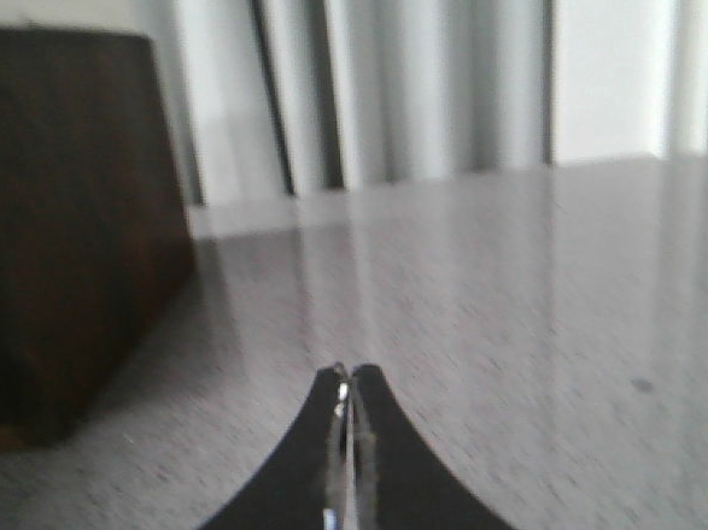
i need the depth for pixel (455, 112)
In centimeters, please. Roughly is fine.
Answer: ~73 cm
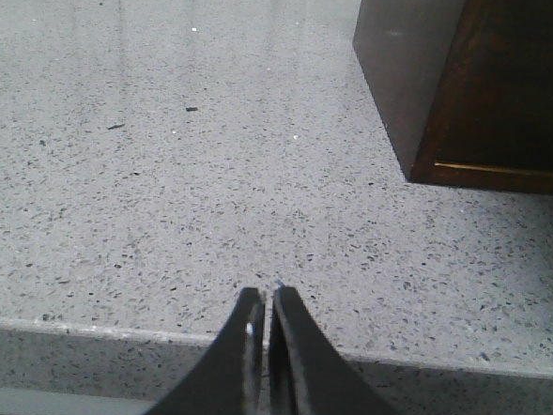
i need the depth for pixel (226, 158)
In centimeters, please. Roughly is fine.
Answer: ~27 cm
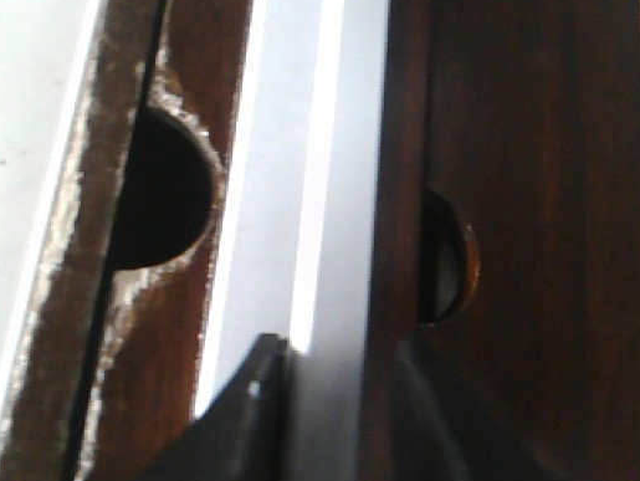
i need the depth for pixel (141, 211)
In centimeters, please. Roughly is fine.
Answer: ~15 cm
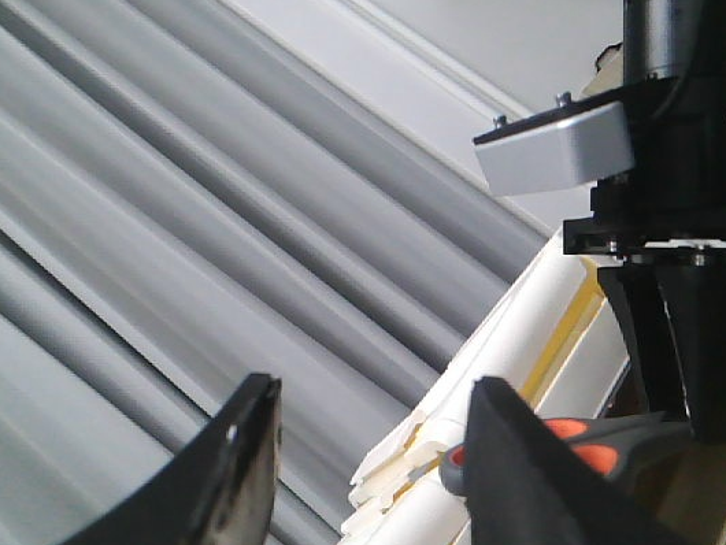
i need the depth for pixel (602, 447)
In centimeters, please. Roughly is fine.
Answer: ~26 cm
